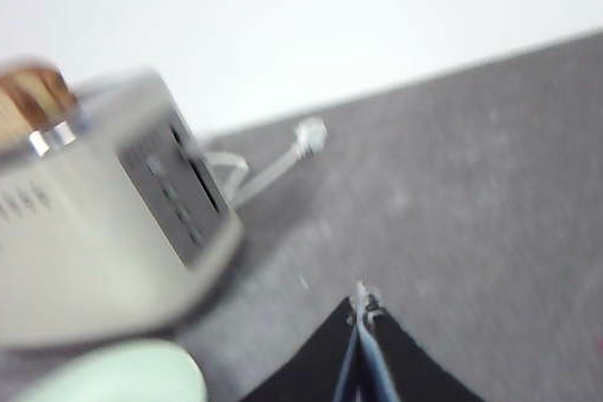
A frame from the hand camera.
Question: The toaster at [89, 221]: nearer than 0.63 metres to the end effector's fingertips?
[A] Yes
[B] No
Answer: [A]

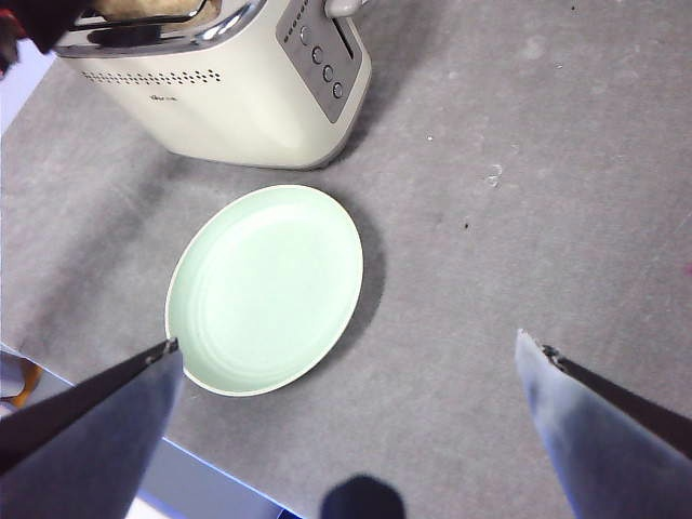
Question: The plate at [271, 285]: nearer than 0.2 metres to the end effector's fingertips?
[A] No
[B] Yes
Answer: [A]

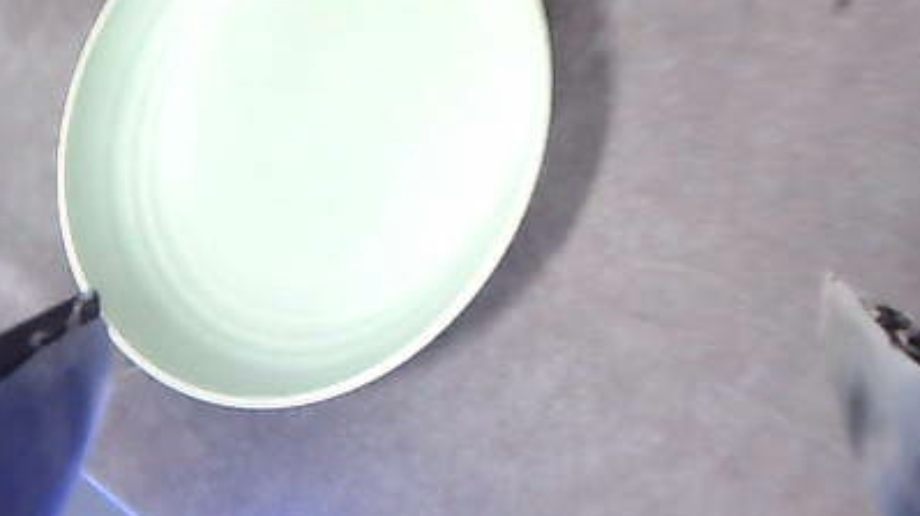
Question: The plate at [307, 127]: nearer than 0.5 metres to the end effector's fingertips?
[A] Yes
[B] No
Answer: [A]

